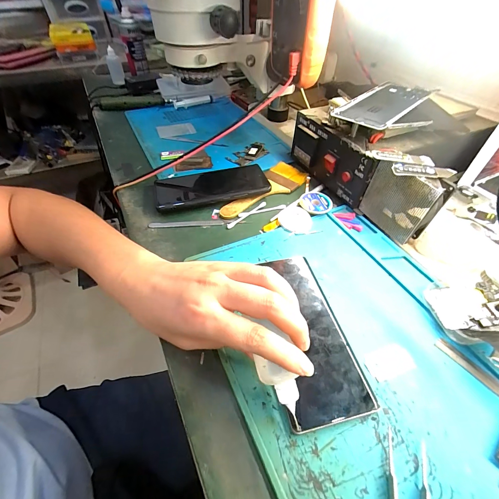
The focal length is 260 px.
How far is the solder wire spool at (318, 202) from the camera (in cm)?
37.3
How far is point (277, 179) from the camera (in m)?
0.40
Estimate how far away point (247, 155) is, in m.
0.47
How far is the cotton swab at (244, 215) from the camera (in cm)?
36.2
